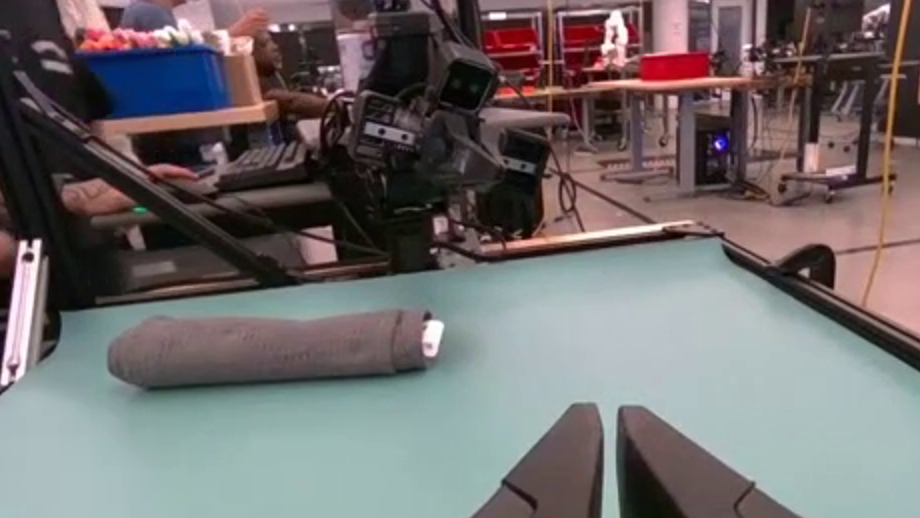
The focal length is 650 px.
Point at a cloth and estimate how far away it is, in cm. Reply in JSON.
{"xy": [203, 351], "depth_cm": 49.1}
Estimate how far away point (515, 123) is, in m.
0.567
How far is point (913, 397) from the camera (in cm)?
41.9
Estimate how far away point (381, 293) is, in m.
0.654
